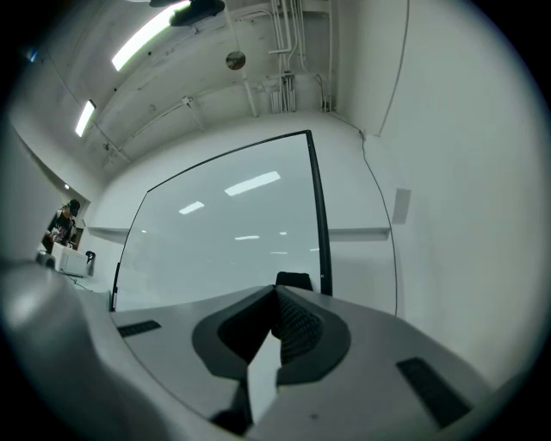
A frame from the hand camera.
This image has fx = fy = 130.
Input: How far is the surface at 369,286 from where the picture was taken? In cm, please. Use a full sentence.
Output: The estimated depth of the surface at 369,286 from the camera is 53 cm.
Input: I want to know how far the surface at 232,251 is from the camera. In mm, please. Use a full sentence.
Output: From the viewpoint of this photo, the surface at 232,251 is 302 mm away.
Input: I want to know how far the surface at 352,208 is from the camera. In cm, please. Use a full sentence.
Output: The depth of the surface at 352,208 is 68 cm.
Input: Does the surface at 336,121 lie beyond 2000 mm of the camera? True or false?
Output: False
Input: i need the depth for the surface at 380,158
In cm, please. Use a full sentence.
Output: The surface at 380,158 lies at roughly 64 cm from the camera.
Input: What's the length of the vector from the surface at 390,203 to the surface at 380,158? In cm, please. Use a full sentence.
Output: Going straight from the surface at 390,203 to the surface at 380,158 covers 30 cm.
